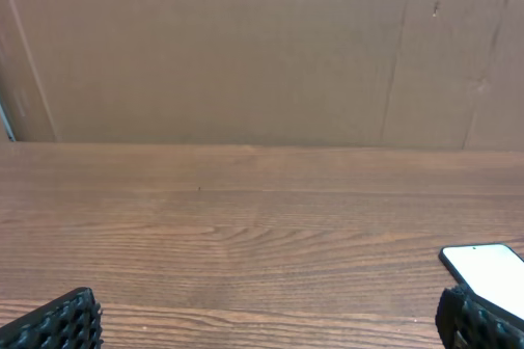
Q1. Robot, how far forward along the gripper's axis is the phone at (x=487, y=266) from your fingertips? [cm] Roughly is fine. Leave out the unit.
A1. 19

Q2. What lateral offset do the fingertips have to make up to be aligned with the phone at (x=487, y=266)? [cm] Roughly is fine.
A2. 22 right

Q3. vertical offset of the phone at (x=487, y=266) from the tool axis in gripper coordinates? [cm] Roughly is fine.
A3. 14 down

